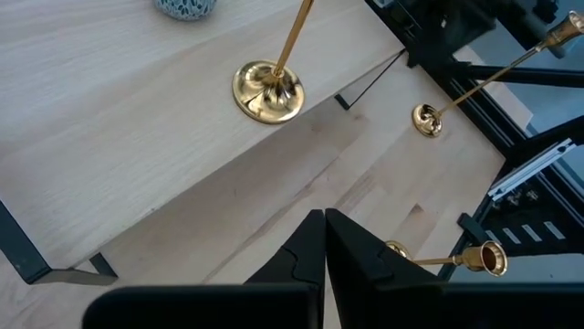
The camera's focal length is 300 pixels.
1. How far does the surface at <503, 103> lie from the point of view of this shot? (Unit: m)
0.626
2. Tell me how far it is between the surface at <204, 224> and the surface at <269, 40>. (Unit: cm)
22.1
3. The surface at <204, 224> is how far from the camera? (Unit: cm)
35.7
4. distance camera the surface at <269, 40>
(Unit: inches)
11.6
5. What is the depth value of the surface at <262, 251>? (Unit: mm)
368
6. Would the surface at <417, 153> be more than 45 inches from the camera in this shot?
no
